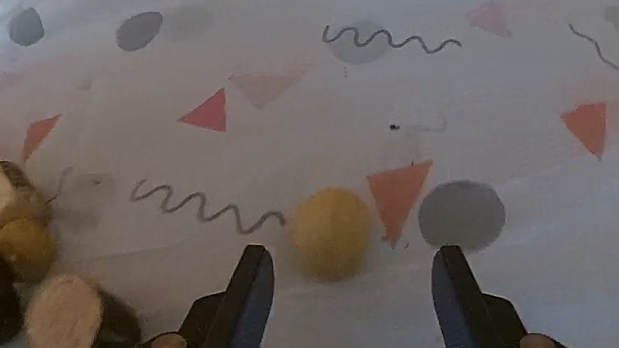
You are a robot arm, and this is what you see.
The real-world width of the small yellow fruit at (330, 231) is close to 25 millimetres.
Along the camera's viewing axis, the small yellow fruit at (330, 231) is 141 millimetres out.
